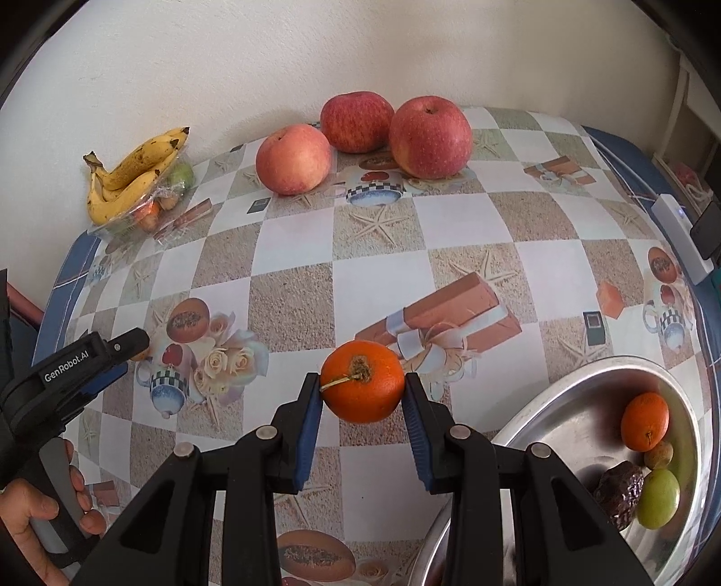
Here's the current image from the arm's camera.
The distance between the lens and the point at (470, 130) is 7.6 inches.
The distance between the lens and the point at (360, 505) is 5.2 inches.
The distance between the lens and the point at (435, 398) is 6.0 inches.
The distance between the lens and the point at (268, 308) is 7.7 inches.
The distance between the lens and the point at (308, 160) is 8.5 inches.
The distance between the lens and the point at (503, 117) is 10.2 inches.
